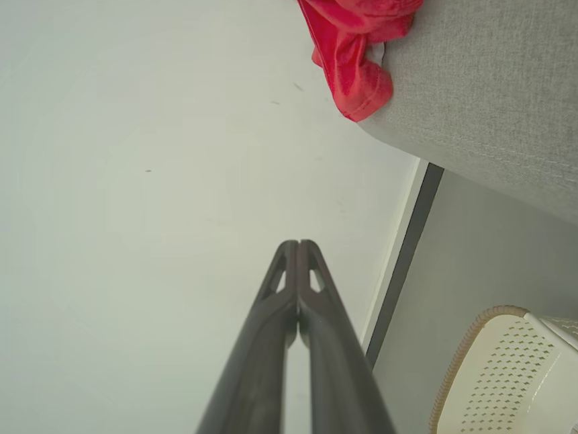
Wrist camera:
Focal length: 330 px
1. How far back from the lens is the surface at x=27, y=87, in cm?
53.7 cm.
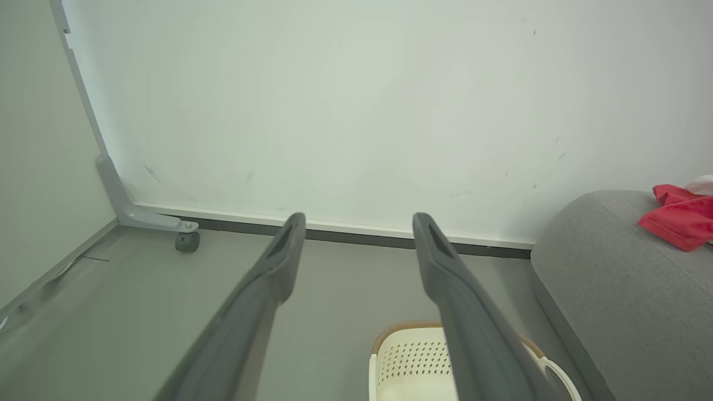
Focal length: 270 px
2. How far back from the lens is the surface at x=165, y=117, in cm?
61.9 cm.
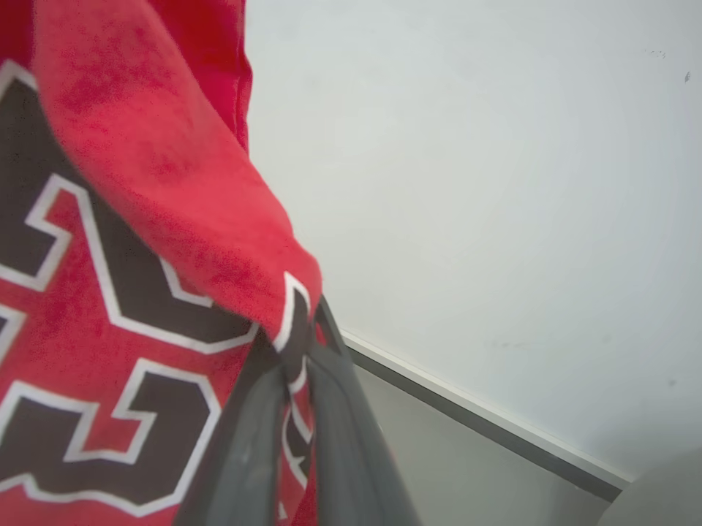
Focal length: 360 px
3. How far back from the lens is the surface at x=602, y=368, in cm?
51.3 cm.
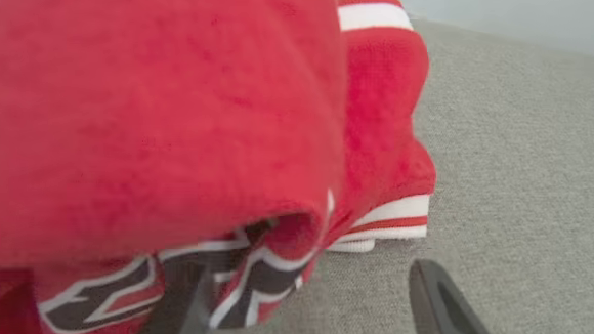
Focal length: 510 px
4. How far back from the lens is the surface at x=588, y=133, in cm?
22.4 cm.
